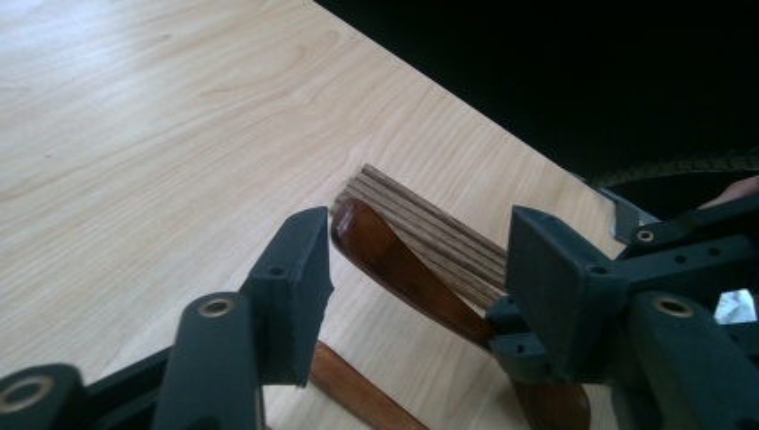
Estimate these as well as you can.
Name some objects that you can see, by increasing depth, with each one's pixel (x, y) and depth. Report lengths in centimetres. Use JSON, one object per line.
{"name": "brown wooden handle", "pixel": [358, 232], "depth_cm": 11.2}
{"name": "brown wooden handle", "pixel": [332, 373], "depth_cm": 17.2}
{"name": "ridged wooden block", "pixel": [466, 260], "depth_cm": 23.2}

